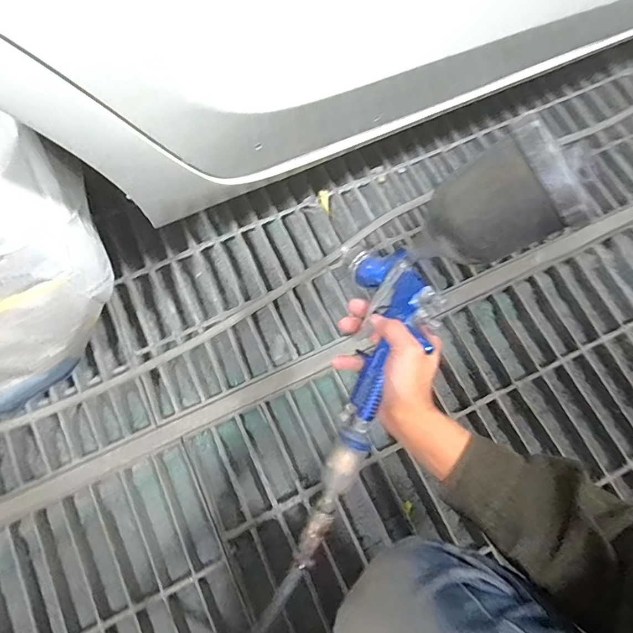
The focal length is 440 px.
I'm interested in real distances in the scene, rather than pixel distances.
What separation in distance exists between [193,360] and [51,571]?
1.166 feet

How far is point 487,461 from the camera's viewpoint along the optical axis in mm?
382

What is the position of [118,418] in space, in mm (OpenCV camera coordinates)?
(-311, 161, 686)

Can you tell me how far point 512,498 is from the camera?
1.214 ft

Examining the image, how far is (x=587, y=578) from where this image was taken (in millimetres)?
335

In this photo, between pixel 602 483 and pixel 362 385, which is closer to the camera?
pixel 362 385

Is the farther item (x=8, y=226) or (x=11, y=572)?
(x=11, y=572)

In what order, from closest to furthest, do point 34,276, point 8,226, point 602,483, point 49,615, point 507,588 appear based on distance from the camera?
point 507,588
point 8,226
point 34,276
point 49,615
point 602,483

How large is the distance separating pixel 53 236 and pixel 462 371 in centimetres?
61.2

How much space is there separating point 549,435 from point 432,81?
0.638 m

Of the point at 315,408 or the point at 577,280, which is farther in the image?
the point at 577,280

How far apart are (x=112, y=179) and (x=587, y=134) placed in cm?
89.3

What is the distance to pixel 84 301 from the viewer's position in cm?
52.5

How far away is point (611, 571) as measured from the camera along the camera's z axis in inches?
12.97

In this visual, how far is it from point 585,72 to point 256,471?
1.016 meters

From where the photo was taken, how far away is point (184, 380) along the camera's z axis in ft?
2.382

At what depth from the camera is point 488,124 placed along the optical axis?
876 mm

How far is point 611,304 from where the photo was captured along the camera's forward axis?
767 mm

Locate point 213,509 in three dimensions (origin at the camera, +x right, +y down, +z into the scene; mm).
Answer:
(-152, 286, 646)

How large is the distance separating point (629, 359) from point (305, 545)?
25.00 inches

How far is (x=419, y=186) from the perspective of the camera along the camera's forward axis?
2.728 feet

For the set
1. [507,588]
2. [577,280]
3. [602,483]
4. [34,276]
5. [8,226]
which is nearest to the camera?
[507,588]

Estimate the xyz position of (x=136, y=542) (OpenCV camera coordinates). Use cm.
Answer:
(-26.3, 33.1, 63.9)
